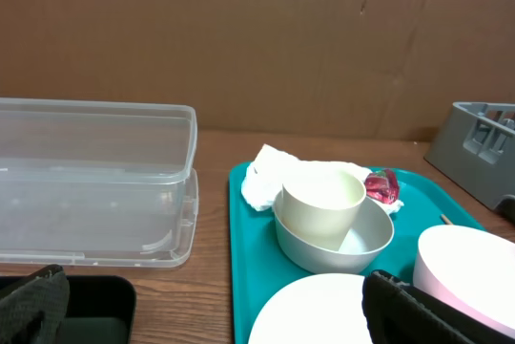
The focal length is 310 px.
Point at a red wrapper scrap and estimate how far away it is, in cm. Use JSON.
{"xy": [381, 182], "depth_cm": 40.3}
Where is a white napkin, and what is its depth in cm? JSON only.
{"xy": [275, 163], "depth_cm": 44.9}
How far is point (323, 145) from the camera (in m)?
0.584
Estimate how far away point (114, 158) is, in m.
0.451
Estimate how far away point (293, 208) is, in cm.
28.4
